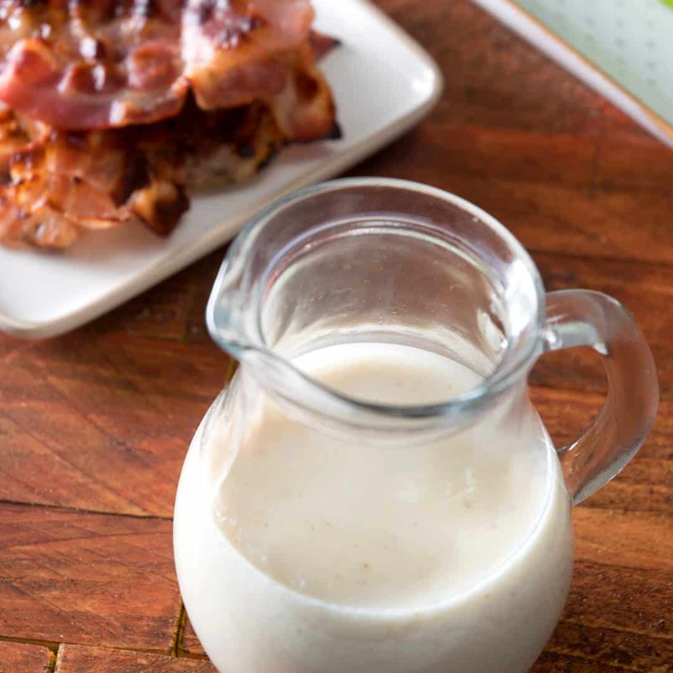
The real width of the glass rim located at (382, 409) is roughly 62 millimeters.
